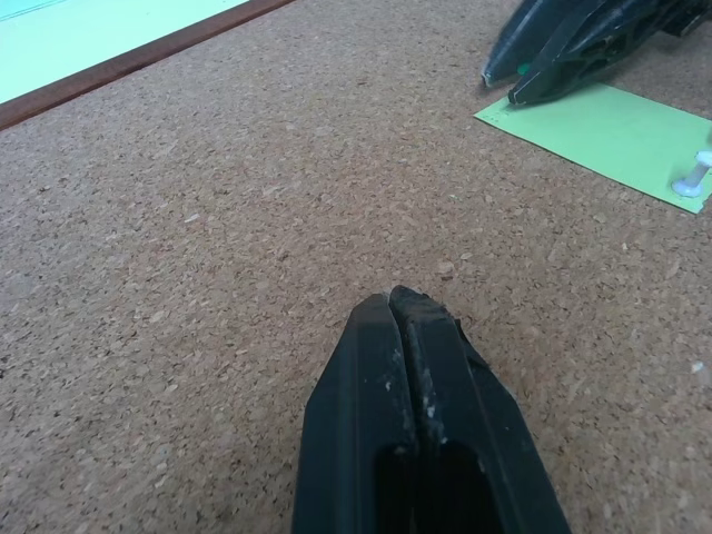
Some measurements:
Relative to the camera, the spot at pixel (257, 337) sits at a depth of 10.6 centimetres.
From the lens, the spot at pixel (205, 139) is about 16.1 centimetres away.
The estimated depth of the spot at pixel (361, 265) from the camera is 11.8 centimetres.
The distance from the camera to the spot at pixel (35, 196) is 14.7 centimetres.
